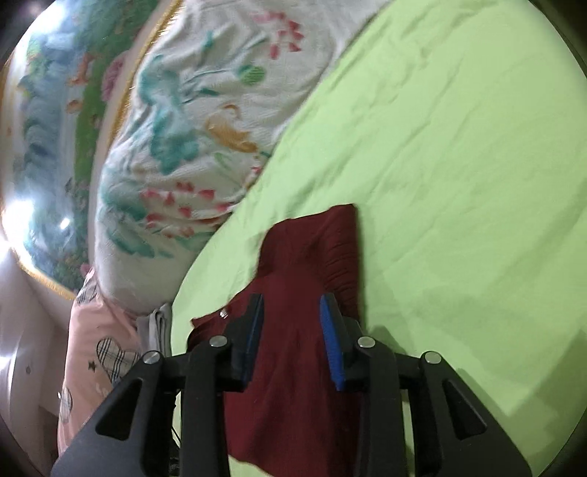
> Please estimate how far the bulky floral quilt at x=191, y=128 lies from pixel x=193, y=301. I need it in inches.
16.8
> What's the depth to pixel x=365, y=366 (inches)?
2.7
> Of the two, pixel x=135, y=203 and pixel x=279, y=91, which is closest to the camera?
pixel x=279, y=91
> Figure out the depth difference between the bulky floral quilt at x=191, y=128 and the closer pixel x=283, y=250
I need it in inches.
6.1
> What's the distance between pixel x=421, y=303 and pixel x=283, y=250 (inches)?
6.7
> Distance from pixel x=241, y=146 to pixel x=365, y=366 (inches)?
18.3
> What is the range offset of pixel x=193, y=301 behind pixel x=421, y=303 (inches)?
16.7
